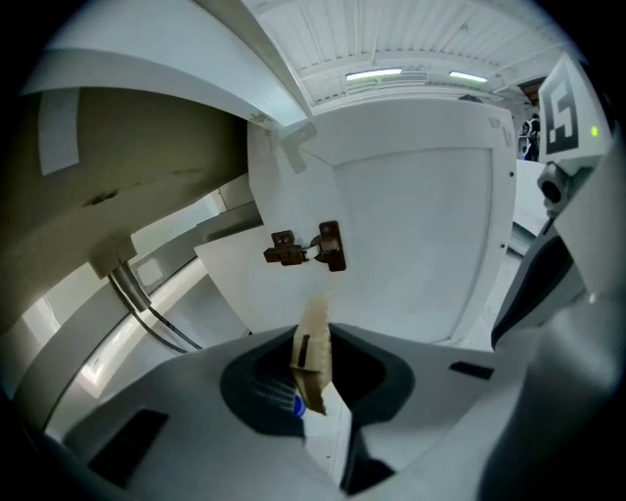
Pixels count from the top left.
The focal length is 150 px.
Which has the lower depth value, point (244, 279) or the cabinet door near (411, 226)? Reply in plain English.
That's the cabinet door near (411, 226).

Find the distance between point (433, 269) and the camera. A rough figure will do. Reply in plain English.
About 16 cm from the camera.

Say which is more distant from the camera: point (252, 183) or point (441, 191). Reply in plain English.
Point (252, 183) is further.

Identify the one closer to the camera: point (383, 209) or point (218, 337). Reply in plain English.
The closer one is point (383, 209).

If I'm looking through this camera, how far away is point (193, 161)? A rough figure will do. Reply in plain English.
Looks like 11 cm.

